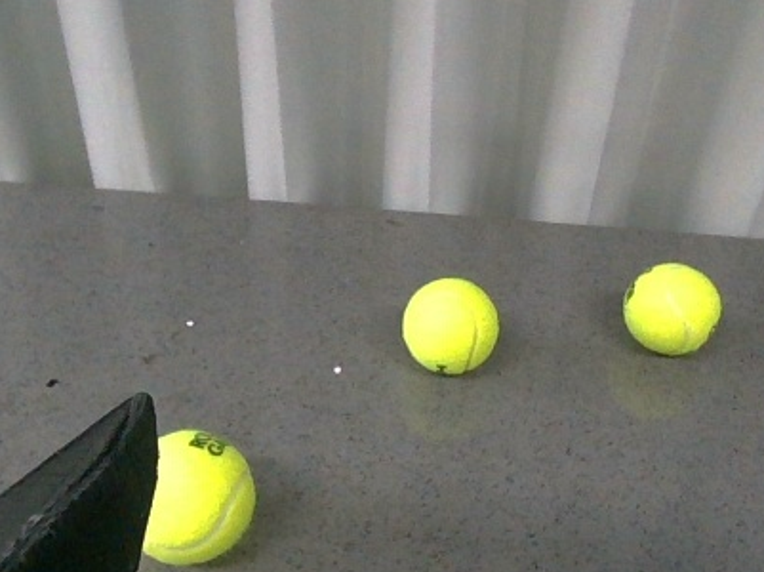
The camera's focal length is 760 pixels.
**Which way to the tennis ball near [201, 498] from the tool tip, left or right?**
Left.

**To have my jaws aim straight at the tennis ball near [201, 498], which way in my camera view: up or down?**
Down.

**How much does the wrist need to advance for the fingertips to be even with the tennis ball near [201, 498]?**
18.5 cm.

